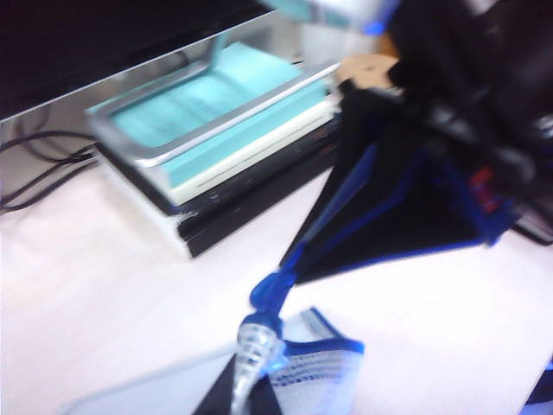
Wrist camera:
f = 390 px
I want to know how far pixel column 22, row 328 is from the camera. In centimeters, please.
38.9cm.
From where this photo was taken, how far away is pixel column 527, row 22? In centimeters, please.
It's 14.0cm away.
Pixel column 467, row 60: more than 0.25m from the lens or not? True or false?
False
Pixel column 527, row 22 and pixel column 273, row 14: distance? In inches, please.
Roughly 24.1in.
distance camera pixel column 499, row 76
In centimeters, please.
Approximately 13.9cm.
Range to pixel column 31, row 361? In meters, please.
Close to 0.365m.
